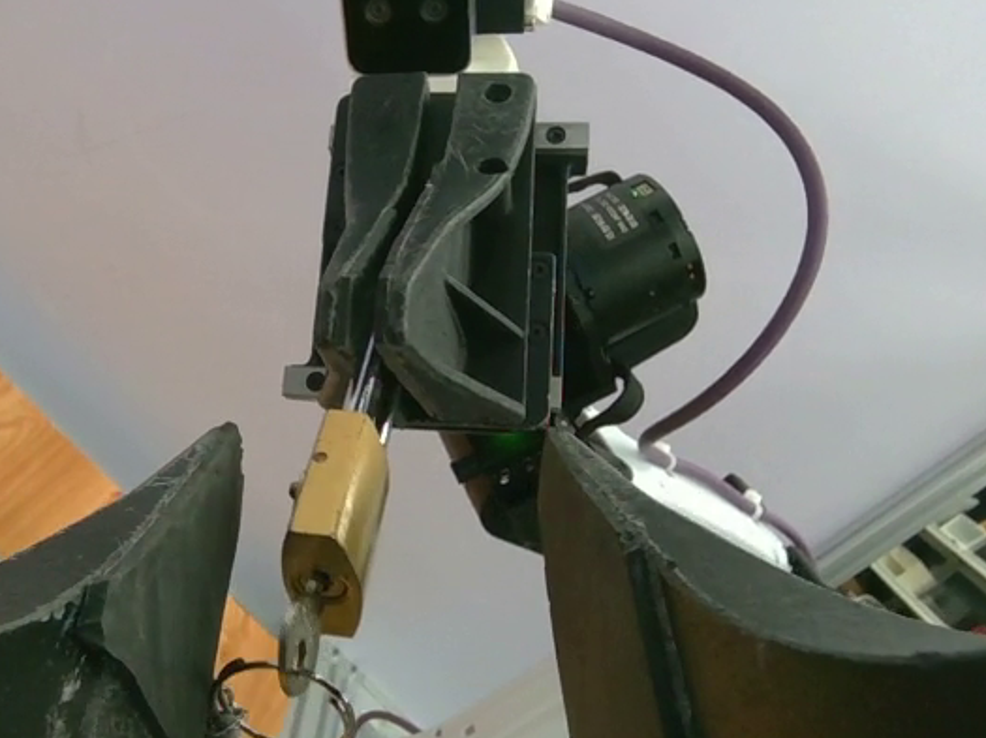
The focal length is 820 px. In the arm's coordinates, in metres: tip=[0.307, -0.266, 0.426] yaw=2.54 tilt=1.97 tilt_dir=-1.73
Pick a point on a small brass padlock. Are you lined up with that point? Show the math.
Small brass padlock: at (337, 521)
Spot straight below the gripper: below the image
Gap right in the image ~ -0.005 m
Gap up in the image ~ -0.028 m (measured parallel to the ground, though from here the point appears above the landing spot)
Image right, in the arm's axes = (cos(yaw), sin(yaw)) = (cos(2.54), sin(2.54)) = (-0.824, 0.566)
Image up, in the arm's axes = (-sin(yaw), cos(yaw)) = (-0.566, -0.824)
Move = gap right * image right + gap up * image up = -0.005 * (-0.824, 0.566) + (-0.028) * (-0.566, -0.824) = (0.020, 0.020) m
Goal = tip + move = (0.307, -0.266) + (0.020, 0.020) = (0.327, -0.246) m
Length of the move = sqrt(0.020**2 + 0.020**2) = 0.028 m
Lined up (within 0.02 m)? 0.028 >= 0.02, so no
